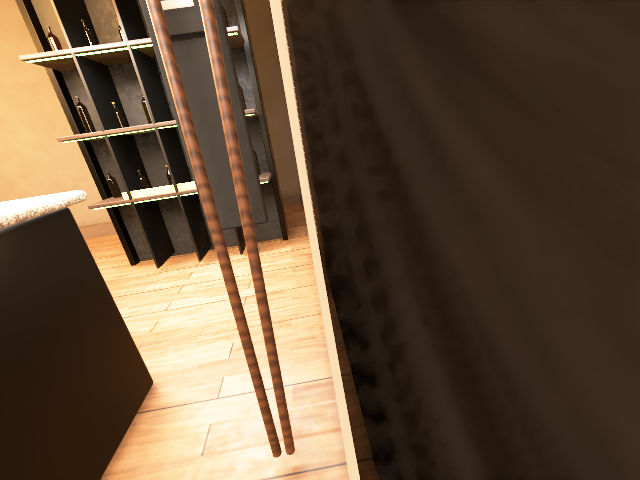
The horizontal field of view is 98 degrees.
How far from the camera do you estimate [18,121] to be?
4150 mm

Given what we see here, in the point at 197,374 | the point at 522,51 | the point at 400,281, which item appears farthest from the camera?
the point at 197,374

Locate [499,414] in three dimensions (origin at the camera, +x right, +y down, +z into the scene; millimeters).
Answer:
(114, 110, 177)

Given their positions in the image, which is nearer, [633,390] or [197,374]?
[633,390]

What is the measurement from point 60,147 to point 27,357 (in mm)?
4942

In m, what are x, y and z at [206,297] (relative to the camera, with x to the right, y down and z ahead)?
(-0.931, 0.472, 2.297)

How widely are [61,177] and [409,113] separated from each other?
6037mm

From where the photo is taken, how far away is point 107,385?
1194 millimetres

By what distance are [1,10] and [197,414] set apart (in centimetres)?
579.2

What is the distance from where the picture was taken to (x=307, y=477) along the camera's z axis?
3.303ft

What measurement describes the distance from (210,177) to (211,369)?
3.702 feet

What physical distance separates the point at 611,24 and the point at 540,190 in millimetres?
56

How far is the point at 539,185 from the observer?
0.12 metres

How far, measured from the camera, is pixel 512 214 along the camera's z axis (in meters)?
0.14

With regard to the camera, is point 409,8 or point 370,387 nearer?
point 409,8

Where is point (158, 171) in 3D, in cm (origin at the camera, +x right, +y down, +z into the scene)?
(-169.8, -72.0, 294.6)

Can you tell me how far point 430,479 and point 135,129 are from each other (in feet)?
9.71

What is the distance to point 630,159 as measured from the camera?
0.280 feet

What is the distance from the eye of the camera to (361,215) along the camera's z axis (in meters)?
0.51

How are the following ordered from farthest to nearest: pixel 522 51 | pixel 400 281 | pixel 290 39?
pixel 290 39
pixel 400 281
pixel 522 51

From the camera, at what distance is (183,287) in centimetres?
252.0

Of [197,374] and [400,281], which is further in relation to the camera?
[197,374]

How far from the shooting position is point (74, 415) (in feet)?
3.35
